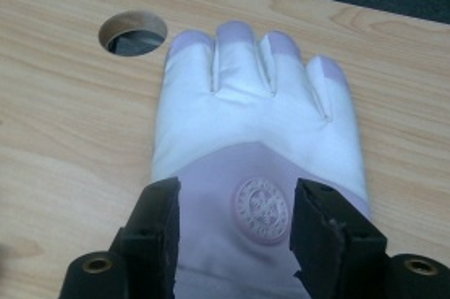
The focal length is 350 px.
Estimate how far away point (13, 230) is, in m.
0.184
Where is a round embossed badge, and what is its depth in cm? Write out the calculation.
Pixel: (263, 215)
Opposite edges: (262, 178), (262, 241)
Apparent span = 241 - 178 = 63 px
Physical span ~ 2.8 cm
Distance from the camera = focal length * physical span / apparent span = 350 * 2.8 / 63 = 15.6 cm
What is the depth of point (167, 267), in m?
0.079
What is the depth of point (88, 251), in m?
0.178
